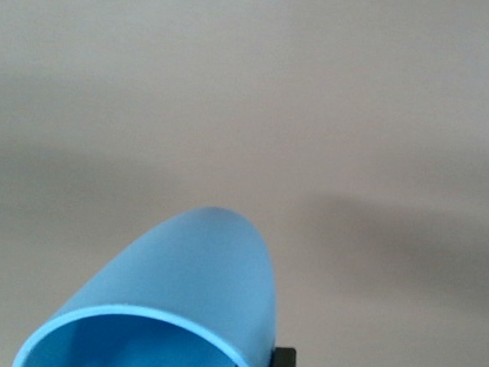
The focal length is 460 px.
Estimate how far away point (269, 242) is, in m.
0.44
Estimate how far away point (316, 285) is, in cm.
45.4
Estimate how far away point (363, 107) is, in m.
0.39
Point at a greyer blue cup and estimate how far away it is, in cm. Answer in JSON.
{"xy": [154, 334], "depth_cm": 20.3}
